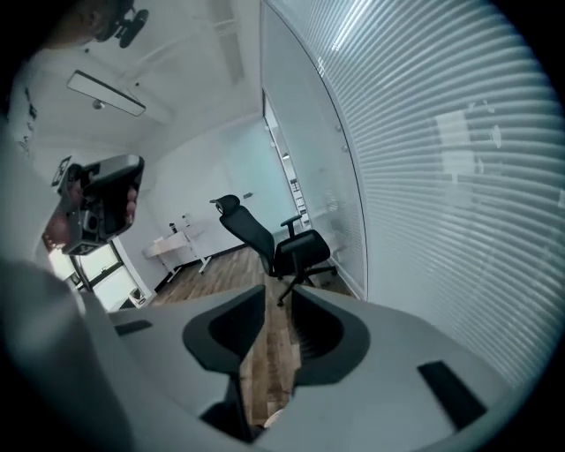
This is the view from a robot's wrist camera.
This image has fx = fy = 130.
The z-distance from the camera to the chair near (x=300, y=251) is 91 cm.
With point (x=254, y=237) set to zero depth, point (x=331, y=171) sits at -25 cm.
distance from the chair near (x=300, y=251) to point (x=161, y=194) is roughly 330 cm
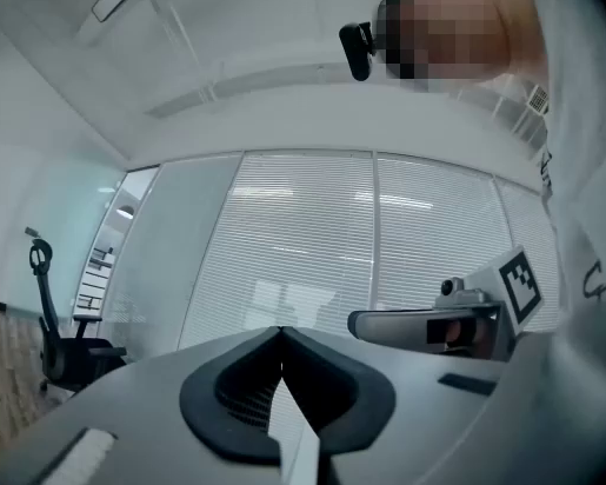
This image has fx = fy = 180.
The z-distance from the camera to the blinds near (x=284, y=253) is 108 cm.
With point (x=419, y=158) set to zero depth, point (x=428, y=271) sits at -29 cm.
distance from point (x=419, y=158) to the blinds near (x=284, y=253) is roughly 129 cm
